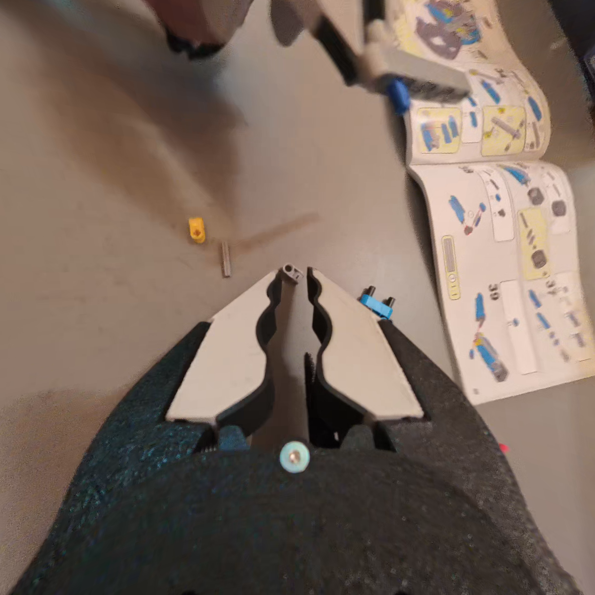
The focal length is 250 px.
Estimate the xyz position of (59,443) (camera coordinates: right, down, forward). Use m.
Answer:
(-0.129, 0.079, 0.135)

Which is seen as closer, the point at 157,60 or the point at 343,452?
the point at 343,452

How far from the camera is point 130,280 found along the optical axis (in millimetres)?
154

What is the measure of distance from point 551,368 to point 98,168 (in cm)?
35.1

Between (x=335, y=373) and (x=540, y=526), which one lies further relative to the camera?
(x=540, y=526)

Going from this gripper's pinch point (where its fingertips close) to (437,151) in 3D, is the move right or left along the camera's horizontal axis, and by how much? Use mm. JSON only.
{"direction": "right", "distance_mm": 111}

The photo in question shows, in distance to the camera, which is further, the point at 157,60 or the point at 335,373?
the point at 157,60

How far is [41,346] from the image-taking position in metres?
0.141

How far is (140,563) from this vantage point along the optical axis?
0.127 feet

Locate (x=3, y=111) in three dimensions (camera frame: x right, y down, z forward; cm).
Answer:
(-18.5, -11.7, 15.7)

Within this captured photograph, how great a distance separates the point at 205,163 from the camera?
17.3 centimetres

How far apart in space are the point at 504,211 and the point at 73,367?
309 millimetres

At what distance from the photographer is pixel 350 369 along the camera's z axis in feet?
0.248

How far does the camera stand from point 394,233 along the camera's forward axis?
0.619 feet

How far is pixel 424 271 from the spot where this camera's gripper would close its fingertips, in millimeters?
103

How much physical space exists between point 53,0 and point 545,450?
0.473 m

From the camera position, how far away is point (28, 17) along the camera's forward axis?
0.169 metres

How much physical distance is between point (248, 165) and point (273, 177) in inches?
0.75

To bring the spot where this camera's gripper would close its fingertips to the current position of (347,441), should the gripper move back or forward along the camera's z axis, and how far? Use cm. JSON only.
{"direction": "back", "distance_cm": 9.5}

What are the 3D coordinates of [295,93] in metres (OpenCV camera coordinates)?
(-0.002, -0.158, 0.193)

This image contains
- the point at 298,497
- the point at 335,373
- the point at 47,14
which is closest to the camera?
the point at 298,497

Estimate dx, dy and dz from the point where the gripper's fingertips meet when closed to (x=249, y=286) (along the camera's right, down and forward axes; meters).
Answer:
(-0.031, 0.008, 0.013)

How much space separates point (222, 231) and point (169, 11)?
113mm

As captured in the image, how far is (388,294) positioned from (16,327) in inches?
8.97

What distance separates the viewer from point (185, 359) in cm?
7.9

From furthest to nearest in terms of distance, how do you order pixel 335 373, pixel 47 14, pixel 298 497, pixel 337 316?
1. pixel 47 14
2. pixel 337 316
3. pixel 335 373
4. pixel 298 497

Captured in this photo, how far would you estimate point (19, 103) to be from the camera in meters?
0.159
